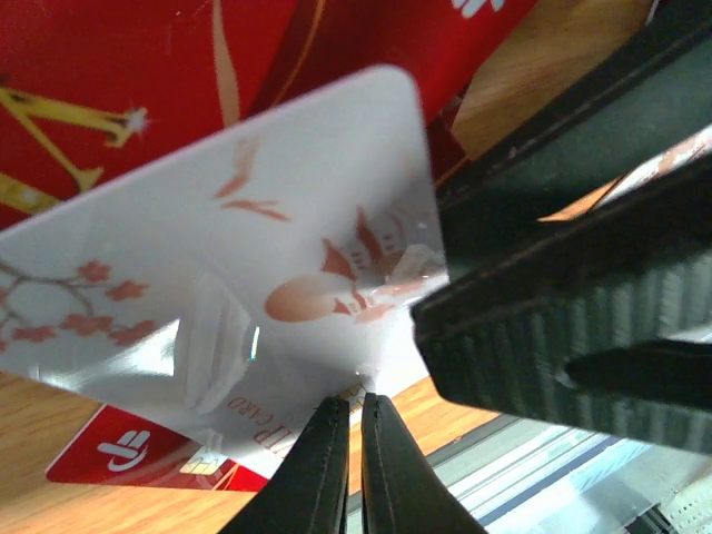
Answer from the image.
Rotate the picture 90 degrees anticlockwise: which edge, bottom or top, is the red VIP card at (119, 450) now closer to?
Bottom.
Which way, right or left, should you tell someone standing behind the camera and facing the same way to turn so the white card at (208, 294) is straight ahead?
Left.
